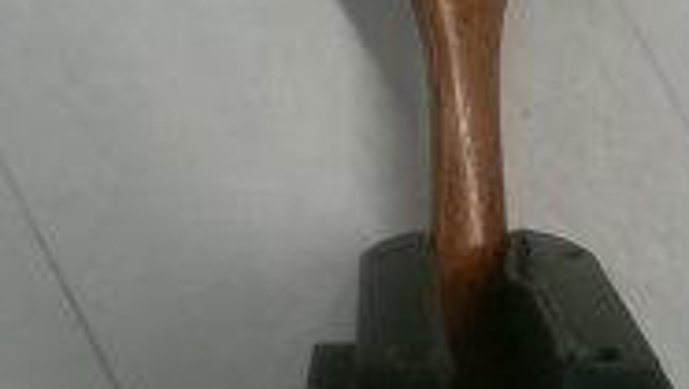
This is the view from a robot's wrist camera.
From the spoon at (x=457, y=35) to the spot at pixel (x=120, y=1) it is 5.6 centimeters.
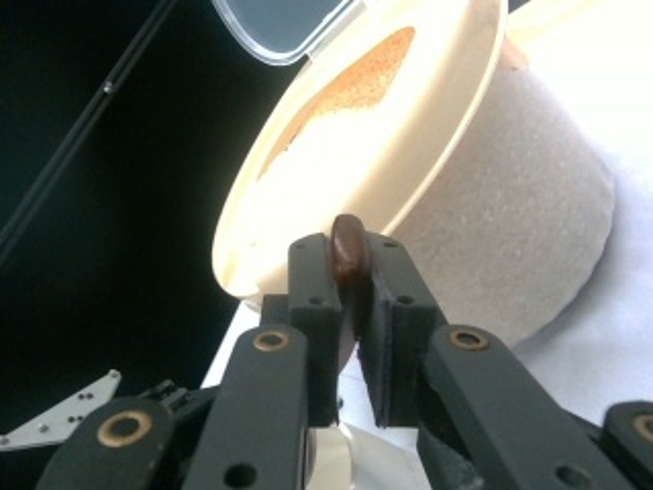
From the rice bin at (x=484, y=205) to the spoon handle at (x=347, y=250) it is 10.2 centimeters.
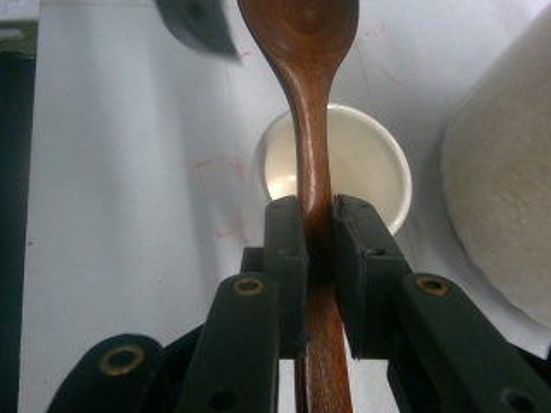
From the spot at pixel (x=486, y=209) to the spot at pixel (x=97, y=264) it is 19.0 centimeters.
